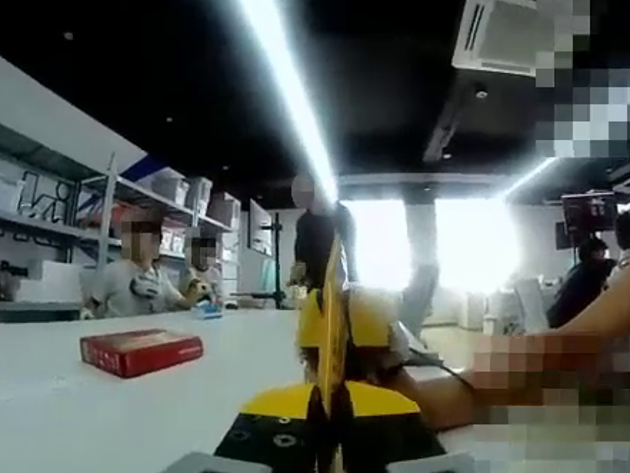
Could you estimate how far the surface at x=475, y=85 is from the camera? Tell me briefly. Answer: Looks like 2.45 metres.
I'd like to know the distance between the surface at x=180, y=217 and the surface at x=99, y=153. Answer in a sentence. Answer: I'd say 1.32 metres.
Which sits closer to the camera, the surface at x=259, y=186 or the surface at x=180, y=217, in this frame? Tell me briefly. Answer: Going with the surface at x=180, y=217.
